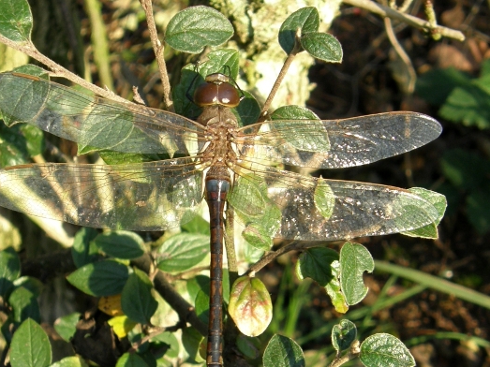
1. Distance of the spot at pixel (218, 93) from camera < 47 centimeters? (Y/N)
Y.
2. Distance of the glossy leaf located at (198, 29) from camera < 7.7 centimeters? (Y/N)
N.
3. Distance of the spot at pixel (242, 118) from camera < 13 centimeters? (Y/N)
N.
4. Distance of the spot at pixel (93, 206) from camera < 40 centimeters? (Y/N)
Y.
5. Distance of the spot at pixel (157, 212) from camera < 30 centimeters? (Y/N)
Y.
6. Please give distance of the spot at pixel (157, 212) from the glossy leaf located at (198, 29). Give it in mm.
46
